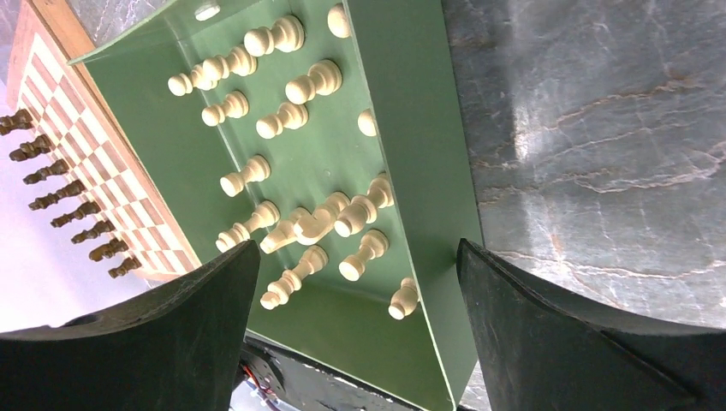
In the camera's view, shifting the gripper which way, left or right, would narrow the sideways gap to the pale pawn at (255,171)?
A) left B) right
A
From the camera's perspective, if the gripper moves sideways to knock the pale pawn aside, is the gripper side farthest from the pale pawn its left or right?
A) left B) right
B
